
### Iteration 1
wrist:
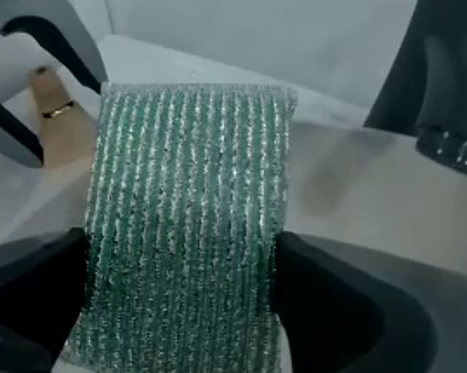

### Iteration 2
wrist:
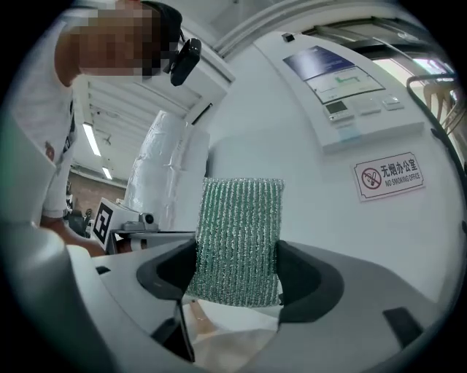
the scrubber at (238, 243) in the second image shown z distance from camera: 8.2 centimeters
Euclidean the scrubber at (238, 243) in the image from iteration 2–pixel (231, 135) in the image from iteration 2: 70.3 centimeters
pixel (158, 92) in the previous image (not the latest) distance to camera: 9.5 centimeters
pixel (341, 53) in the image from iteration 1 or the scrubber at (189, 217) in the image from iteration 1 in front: The scrubber at (189, 217) in the image from iteration 1
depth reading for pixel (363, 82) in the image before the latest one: 25.6 centimeters
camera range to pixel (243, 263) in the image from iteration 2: 7.5 centimeters
